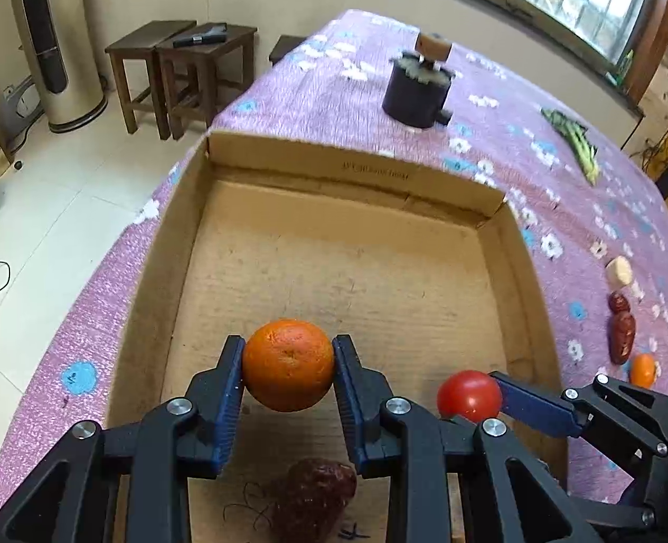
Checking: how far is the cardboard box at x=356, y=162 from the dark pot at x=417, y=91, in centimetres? ~14.0 cm
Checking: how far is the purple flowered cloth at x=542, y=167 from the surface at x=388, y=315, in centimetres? ~30.7 cm
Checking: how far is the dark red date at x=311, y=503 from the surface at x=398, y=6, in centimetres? ~135.7 cm
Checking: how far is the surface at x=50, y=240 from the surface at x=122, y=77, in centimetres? ~74.4 cm
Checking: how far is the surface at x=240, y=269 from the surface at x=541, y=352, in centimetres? ~17.8 cm
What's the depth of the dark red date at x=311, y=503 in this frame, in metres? ~0.095 m
